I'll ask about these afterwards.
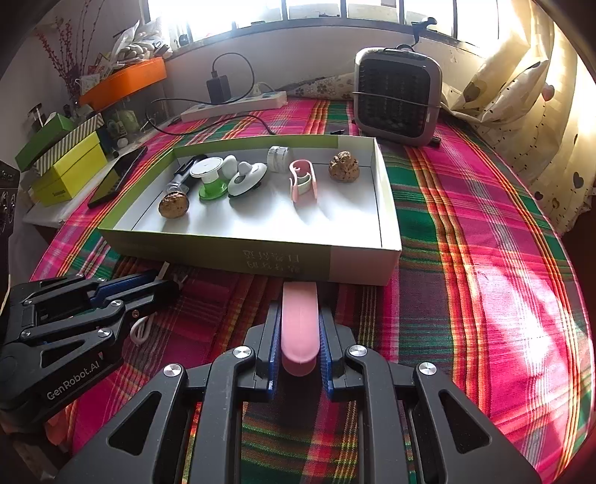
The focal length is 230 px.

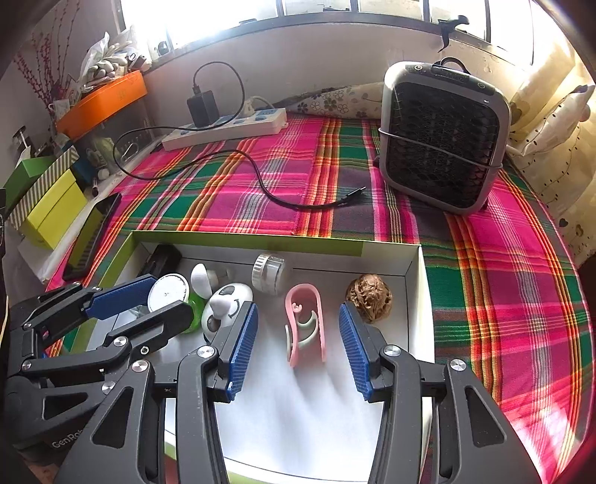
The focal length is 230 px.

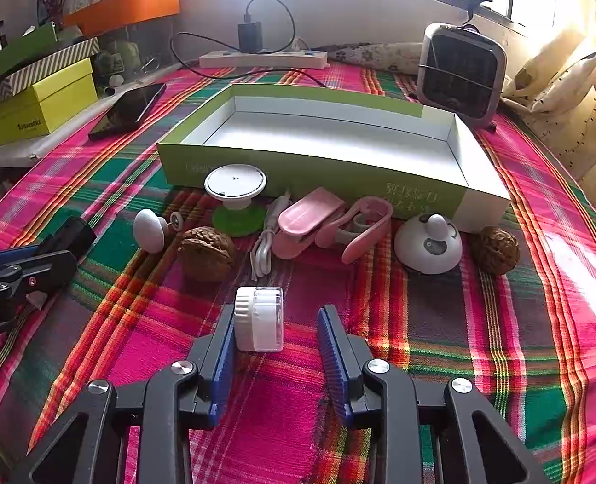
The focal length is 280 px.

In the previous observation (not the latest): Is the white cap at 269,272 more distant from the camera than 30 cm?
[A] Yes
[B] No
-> [B]
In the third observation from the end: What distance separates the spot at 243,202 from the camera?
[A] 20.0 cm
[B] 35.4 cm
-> [A]
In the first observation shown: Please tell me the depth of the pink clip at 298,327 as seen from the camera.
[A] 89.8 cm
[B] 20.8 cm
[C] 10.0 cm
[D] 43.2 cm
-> [C]
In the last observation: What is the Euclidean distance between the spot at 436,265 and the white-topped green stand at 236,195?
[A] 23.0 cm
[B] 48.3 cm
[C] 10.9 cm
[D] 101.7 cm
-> [C]
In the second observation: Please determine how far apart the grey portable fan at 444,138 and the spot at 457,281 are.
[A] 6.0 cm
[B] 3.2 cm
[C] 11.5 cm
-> [C]
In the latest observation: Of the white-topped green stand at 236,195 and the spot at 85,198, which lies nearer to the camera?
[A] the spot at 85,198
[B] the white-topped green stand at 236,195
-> [B]
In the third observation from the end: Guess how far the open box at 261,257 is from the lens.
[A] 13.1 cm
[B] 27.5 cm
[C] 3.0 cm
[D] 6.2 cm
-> [A]
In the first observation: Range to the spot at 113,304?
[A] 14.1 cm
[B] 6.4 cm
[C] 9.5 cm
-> [C]
